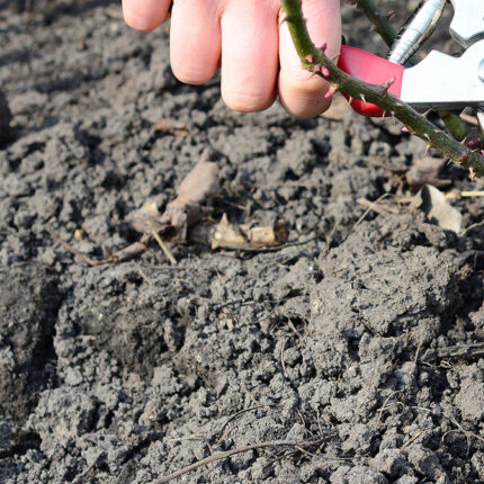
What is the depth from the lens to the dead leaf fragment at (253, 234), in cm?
110.9
